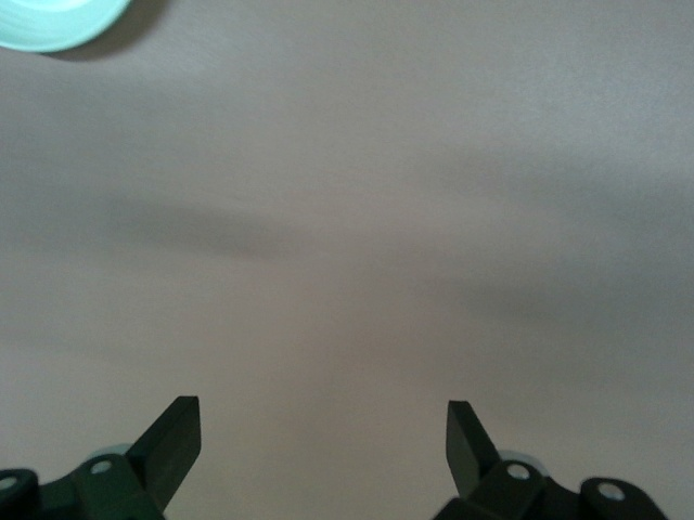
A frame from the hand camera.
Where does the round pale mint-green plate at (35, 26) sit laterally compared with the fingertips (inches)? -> 8.6 in left.
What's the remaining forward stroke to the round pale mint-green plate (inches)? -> About 6.2 in.
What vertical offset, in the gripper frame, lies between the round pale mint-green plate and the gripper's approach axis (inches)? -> 8.7 in up.
